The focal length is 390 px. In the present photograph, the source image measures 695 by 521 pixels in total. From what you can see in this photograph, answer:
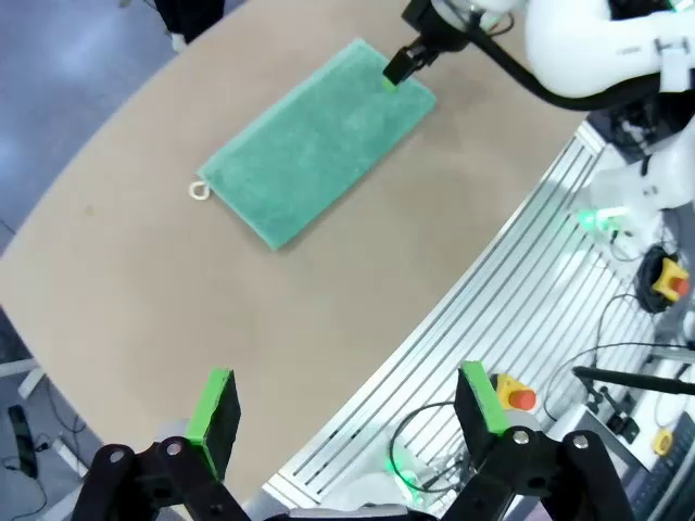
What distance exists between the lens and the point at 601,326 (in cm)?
74.2

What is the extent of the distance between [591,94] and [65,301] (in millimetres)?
765

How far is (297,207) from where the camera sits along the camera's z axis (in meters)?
0.564

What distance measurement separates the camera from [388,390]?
2.260 ft

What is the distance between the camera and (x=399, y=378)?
0.692m

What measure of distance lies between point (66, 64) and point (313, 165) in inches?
71.98

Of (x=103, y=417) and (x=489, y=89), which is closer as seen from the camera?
(x=103, y=417)

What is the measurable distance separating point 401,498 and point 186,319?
0.443 metres

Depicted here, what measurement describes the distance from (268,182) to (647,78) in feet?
1.655

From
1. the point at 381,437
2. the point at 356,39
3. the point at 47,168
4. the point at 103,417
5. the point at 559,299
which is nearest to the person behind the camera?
the point at 103,417

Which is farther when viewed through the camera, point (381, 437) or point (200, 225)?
point (381, 437)

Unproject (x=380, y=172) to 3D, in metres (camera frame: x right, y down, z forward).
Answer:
(0.050, -0.144, 0.580)

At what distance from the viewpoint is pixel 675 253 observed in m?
0.715

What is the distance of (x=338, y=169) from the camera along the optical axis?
57.4 cm

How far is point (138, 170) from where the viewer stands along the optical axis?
1.803 ft

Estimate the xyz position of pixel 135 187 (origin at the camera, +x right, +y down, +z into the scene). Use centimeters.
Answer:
(-33.1, -12.6, 54.7)

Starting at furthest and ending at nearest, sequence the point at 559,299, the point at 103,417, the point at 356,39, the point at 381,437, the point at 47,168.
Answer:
the point at 47,168, the point at 559,299, the point at 381,437, the point at 356,39, the point at 103,417

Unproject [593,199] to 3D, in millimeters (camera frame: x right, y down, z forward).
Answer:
(537, -149, 736)

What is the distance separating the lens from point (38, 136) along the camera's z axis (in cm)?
139.1

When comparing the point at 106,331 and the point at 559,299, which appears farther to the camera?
the point at 559,299

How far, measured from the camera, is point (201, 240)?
21.63 inches

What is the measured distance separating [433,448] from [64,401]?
153.9cm

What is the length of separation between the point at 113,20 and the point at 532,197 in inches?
80.99
